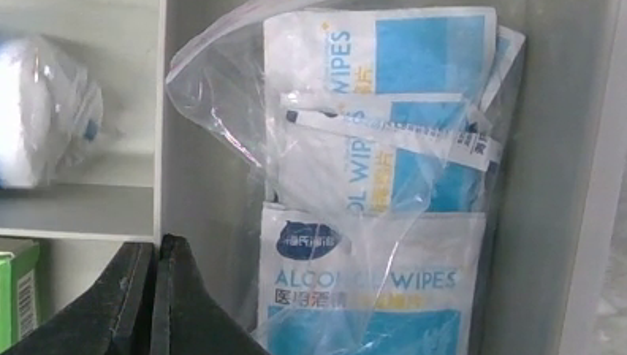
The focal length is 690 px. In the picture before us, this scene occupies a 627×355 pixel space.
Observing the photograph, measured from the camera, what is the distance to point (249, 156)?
147mm

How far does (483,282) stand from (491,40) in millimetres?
55

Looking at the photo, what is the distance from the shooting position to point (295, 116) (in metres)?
0.145

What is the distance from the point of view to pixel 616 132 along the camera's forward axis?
13.6 cm

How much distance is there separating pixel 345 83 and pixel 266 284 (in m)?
0.047

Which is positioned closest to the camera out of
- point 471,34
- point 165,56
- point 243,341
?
point 243,341

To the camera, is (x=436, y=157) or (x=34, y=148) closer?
(x=34, y=148)

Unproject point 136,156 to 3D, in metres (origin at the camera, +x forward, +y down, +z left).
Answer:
(0.160, -0.005, 0.042)

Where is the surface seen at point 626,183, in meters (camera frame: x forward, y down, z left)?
(0.289, 0.002, -0.117)

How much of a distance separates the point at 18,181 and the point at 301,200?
0.060 meters

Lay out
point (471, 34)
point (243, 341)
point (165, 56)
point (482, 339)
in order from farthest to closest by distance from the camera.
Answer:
point (482, 339)
point (471, 34)
point (165, 56)
point (243, 341)

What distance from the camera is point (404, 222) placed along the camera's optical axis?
154 millimetres

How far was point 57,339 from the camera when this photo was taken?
0.083 m

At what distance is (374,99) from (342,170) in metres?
0.016

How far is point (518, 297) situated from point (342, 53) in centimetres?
6.6

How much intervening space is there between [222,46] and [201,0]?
1.5 cm

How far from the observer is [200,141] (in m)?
0.150

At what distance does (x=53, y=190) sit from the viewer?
15.0cm

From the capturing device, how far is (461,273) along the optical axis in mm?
160

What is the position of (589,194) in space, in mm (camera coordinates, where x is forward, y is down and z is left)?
(137, 3, -49)

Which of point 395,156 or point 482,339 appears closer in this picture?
point 395,156

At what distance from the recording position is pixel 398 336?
0.161 meters
